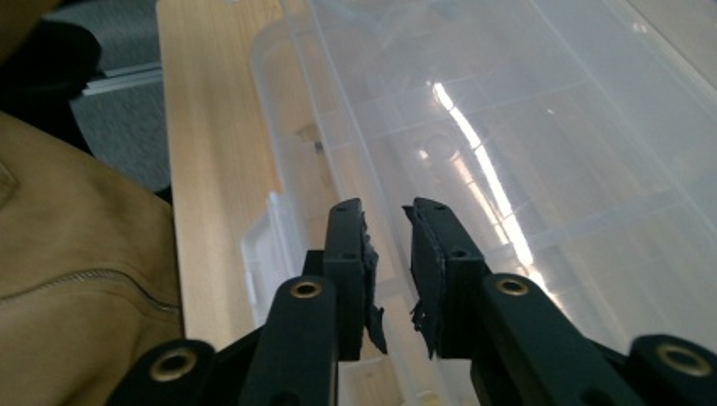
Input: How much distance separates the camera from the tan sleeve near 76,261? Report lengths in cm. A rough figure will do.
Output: 22 centimeters
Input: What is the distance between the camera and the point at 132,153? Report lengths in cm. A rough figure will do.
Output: 107 centimeters
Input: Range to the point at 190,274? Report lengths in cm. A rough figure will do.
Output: 27 centimeters
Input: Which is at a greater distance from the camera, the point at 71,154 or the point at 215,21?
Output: the point at 215,21
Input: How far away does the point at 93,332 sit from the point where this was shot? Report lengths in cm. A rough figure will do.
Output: 20 centimeters
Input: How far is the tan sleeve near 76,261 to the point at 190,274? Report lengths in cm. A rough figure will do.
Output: 7 centimeters
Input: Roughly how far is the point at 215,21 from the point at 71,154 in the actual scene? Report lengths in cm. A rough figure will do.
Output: 22 centimeters
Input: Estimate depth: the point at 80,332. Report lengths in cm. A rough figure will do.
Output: 20 centimeters
